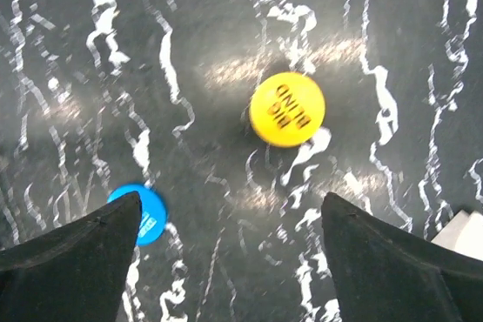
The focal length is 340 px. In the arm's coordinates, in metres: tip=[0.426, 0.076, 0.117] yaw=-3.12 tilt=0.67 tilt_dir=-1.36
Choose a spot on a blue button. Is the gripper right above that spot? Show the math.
Blue button: pixel (154, 214)
Where the gripper would land: (251, 154)
Offset right in the picture ~ -0.075 m
Offset up in the picture ~ -0.049 m
Picture right, in the arm's axes = (cos(yaw), sin(yaw)) = (cos(-3.12), sin(-3.12)) = (-1.000, -0.022)
Picture up, in the arm's axes = (-sin(yaw), cos(yaw)) = (0.022, -1.000)
Move = offset right * picture right + offset up * picture up = -0.075 * (-1.000, -0.022) + (-0.049) * (0.022, -1.000) = (0.074, 0.051) m
Target = tip + move = (0.426, 0.076) + (0.074, 0.051) = (0.500, 0.127) m
Length of the move = sqrt(0.074**2 + 0.051**2) = 0.090 m
Lined up (within 0.02 m)? 0.090 >= 0.02, so no
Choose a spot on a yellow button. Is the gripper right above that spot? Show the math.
Yellow button: pixel (287, 105)
Where the gripper would land: (251, 154)
Offset right in the picture ~ 0.025 m
Offset up in the picture ~ 0.036 m
Picture right, in the arm's axes = (cos(yaw), sin(yaw)) = (cos(-3.12), sin(-3.12)) = (-1.000, -0.022)
Picture up, in the arm's axes = (-sin(yaw), cos(yaw)) = (0.022, -1.000)
Move = offset right * picture right + offset up * picture up = 0.025 * (-1.000, -0.022) + 0.036 * (0.022, -1.000) = (-0.024, -0.037) m
Target = tip + move = (0.426, 0.076) + (-0.024, -0.037) = (0.402, 0.039) m
Length of the move = sqrt((-0.024)**2 + (-0.037)**2) = 0.044 m
Lined up (within 0.02 m)? 0.044 >= 0.02, so no
